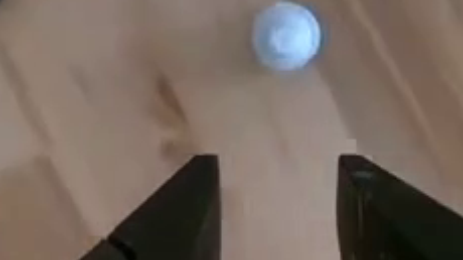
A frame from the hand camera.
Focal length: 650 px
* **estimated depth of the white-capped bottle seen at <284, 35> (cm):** 16.1
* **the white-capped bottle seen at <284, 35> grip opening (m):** 0.018
